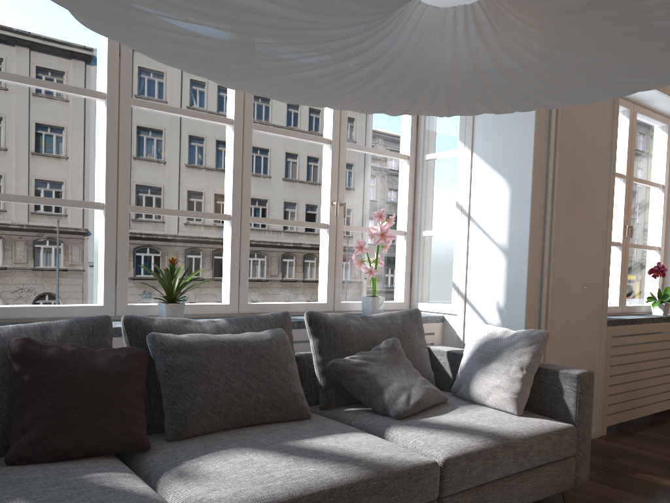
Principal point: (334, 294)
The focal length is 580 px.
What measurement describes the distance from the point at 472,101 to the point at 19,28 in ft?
94.2

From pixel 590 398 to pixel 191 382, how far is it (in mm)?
1887

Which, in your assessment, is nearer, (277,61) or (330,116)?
(277,61)

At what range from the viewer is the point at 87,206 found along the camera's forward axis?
2789 mm

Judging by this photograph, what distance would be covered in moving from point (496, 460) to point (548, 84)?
171cm

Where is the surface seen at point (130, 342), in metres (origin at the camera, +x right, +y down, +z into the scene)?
(-0.83, 0.19, 2.36)

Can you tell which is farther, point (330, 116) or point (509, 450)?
point (330, 116)

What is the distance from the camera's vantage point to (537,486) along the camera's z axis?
2.55 m

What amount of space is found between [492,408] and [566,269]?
1.27m

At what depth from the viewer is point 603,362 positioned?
3.99m

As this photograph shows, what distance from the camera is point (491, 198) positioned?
3.61 metres

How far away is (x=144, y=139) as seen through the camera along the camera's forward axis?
50.5 meters

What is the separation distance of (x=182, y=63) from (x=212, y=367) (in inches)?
58.0

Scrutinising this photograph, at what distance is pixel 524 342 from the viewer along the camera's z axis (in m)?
2.89

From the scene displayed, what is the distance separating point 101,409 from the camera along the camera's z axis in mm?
2019

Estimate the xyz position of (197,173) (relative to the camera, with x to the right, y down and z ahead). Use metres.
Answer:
(-12.18, -10.82, 51.42)

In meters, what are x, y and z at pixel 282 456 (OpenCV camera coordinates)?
(-0.19, 0.57, 2.03)

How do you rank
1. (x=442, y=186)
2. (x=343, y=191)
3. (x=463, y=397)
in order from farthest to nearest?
(x=442, y=186), (x=343, y=191), (x=463, y=397)

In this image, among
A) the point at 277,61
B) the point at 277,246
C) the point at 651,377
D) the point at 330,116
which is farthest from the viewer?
the point at 277,246

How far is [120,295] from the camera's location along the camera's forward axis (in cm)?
290

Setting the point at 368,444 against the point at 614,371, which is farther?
the point at 614,371

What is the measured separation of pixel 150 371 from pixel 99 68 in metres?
26.7

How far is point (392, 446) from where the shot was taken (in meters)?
2.25
